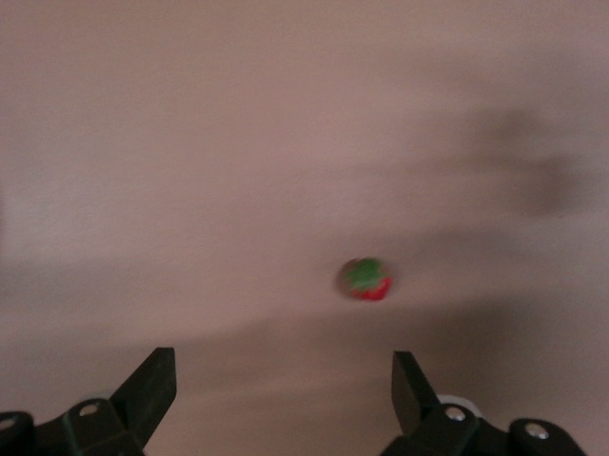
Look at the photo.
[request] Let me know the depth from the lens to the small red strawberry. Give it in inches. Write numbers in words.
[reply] Eleven inches.
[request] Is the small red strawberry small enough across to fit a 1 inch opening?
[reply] No.
